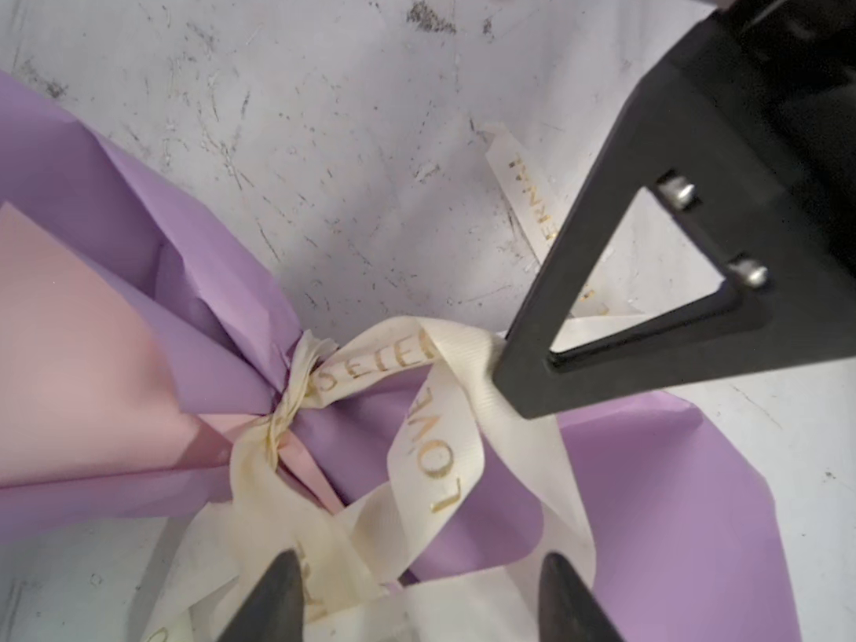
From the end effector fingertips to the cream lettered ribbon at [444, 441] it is 4.5 cm.
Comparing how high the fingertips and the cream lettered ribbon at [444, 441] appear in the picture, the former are lower.
